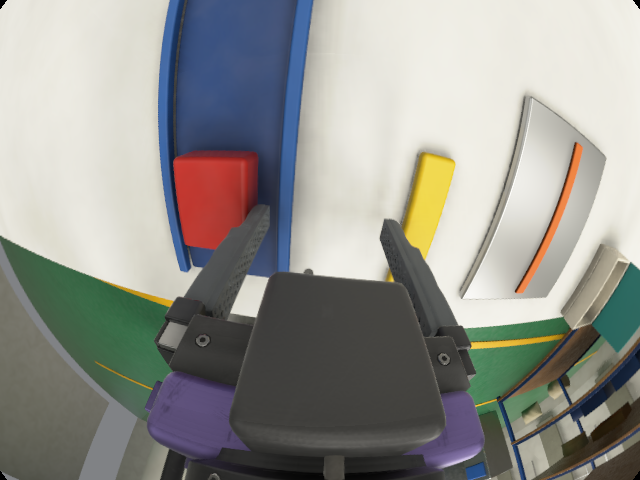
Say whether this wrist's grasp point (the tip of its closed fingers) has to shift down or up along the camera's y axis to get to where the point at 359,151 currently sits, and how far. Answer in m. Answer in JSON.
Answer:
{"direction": "up", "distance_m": 0.052}

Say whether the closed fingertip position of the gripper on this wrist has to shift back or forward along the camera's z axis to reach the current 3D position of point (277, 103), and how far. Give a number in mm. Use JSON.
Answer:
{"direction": "back", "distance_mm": 27}

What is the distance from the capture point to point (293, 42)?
111mm

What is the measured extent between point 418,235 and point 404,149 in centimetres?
7.0

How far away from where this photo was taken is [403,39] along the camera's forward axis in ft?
0.39

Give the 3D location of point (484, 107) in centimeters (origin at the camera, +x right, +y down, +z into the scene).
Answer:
(13.2, -10.6, 13.8)

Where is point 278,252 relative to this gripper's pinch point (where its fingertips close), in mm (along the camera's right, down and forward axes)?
(-38, 23, 20)

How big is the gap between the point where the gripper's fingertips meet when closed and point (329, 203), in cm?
2.5

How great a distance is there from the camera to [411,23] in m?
0.11

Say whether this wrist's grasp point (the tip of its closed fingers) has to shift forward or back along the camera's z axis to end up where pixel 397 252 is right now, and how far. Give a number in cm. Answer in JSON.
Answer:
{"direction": "back", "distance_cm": 3.8}

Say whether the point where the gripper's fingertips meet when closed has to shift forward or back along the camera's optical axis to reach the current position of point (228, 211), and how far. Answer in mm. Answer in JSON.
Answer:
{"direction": "back", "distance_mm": 19}

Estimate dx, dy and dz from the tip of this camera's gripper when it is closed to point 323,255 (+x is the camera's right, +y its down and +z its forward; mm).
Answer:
(-1, 27, 44)

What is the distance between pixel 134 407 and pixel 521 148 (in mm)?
8135

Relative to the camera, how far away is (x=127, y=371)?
2358 mm

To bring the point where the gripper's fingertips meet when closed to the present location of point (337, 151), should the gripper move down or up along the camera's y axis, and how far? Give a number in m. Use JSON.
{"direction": "up", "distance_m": 0.052}

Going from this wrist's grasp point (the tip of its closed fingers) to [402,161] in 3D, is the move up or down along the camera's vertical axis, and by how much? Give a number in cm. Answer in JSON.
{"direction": "up", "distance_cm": 4.7}

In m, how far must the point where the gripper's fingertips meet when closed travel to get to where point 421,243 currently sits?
0.09

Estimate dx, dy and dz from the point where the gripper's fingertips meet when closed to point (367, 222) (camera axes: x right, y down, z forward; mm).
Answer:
(35, -2, 26)

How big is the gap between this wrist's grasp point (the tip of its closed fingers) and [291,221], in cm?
2.8

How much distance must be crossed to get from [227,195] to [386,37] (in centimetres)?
15.8
